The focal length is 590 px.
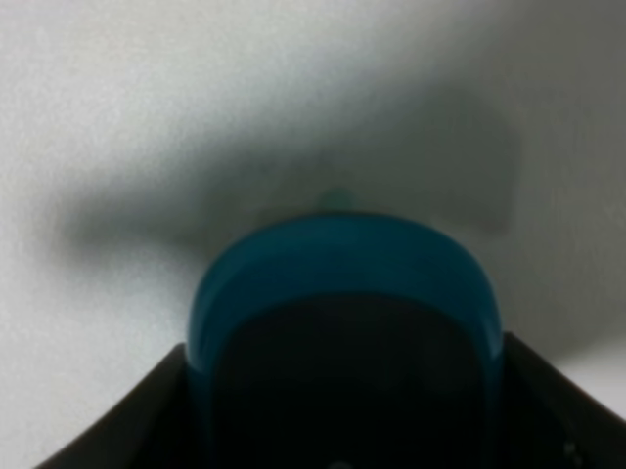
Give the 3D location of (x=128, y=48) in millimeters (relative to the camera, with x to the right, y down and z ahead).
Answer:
(-33, -33, 104)

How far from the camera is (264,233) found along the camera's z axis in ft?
0.353

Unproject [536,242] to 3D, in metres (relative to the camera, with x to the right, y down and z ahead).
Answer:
(0.045, 0.001, 0.123)

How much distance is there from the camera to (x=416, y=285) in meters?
0.095

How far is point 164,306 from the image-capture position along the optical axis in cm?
12.6

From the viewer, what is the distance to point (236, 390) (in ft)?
0.302

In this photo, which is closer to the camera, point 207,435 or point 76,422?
point 207,435

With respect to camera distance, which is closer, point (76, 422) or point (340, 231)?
point (340, 231)

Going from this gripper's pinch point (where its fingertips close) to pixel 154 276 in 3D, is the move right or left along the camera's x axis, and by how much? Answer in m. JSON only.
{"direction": "left", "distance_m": 0.037}

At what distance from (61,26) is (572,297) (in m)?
0.113

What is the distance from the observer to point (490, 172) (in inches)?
4.56

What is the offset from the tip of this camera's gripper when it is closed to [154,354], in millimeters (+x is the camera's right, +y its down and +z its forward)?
(-40, -5, 8)

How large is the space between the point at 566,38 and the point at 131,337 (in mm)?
105

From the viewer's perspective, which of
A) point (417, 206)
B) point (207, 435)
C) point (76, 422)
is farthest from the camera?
point (76, 422)

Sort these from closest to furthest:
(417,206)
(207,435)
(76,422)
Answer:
(207,435) < (417,206) < (76,422)

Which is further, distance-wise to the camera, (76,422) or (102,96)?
(76,422)

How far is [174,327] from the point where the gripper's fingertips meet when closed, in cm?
3.6

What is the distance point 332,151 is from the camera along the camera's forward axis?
0.113 metres

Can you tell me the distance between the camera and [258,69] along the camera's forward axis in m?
0.107

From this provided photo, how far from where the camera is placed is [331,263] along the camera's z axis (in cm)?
9.5

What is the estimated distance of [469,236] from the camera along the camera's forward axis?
121 mm

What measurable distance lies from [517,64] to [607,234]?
41 mm

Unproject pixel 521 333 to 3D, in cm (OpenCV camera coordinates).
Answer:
(4.5, 2.1, 13.2)

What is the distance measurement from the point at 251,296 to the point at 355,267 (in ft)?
0.057

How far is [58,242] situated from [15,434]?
5.3 centimetres
